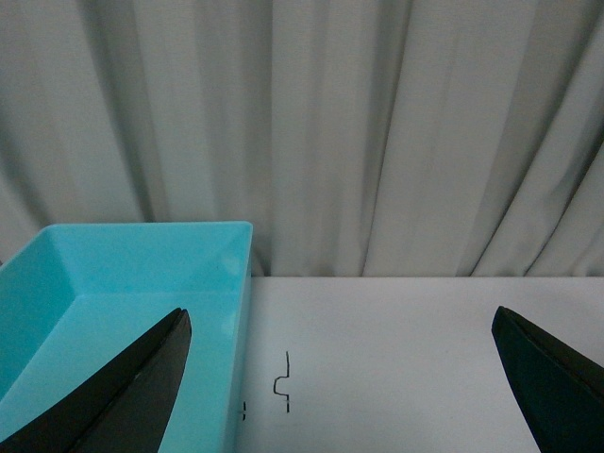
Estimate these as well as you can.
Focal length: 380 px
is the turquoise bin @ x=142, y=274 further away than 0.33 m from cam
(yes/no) Yes
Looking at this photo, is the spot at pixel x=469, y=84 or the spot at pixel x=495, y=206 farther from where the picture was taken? The spot at pixel x=495, y=206
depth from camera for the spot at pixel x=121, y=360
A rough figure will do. 0.08 m
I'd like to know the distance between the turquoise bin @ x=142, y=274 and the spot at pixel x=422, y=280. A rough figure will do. 0.37 m
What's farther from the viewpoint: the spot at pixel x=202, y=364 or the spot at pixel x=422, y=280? The spot at pixel x=422, y=280
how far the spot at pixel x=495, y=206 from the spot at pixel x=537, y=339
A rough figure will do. 0.44 m
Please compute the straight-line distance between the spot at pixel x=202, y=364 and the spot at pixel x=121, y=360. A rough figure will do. 0.34 m
